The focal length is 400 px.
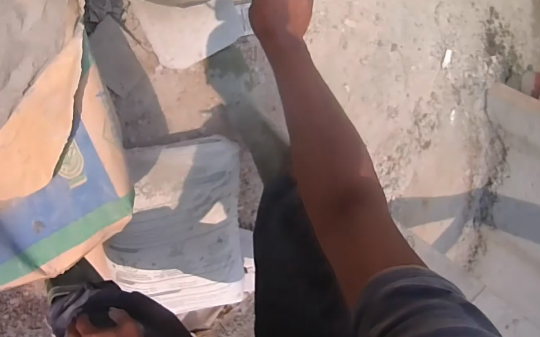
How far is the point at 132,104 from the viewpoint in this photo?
0.824 metres

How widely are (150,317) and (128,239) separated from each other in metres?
0.282

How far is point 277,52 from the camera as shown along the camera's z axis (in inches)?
18.49

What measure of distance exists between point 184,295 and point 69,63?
2.210 feet

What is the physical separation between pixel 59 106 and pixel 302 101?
0.327 meters

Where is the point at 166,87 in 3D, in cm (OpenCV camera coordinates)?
(-23.1, -18.3, 85.5)

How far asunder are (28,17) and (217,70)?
0.477 m

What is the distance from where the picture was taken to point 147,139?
88.5 cm

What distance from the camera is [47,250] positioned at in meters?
0.544

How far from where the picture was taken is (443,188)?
1804 millimetres

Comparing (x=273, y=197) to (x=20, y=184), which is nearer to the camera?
(x=20, y=184)

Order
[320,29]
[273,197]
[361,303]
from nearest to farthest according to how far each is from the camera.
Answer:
1. [361,303]
2. [273,197]
3. [320,29]

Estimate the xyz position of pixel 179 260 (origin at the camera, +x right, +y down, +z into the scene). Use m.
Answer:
(-0.200, 0.212, 0.869)

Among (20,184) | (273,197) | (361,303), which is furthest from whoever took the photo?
(273,197)

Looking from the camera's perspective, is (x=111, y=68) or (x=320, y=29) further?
(x=320, y=29)

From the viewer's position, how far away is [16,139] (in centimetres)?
50.2

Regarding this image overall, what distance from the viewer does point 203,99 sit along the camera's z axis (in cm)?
93.7

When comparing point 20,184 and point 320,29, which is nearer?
point 20,184

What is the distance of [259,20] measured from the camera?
0.490m

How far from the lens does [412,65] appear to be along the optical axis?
4.536 ft

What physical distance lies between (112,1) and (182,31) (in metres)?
0.155

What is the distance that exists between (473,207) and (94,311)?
2.258 m

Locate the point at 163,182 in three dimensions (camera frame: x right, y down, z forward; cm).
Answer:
(-21.9, 3.0, 79.4)
